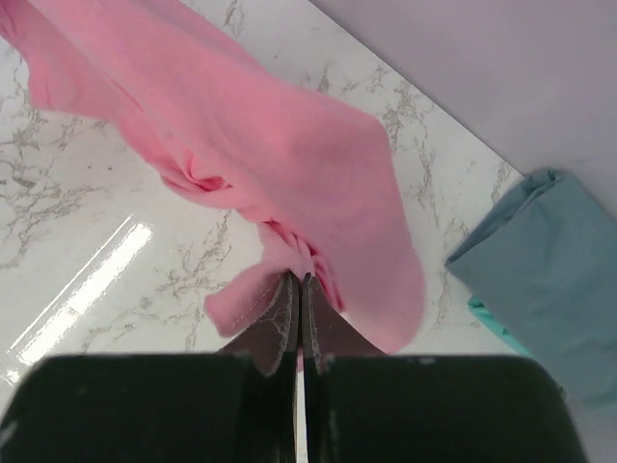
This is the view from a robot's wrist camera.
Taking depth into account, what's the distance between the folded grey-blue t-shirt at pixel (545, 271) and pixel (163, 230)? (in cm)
43.5 centimetres

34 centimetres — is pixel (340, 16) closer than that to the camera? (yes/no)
No

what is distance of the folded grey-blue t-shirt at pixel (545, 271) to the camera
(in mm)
419 millimetres

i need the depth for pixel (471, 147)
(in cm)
49.3 centimetres

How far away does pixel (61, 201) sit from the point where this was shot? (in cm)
42.3 centimetres

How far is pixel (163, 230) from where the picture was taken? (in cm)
43.1 centimetres

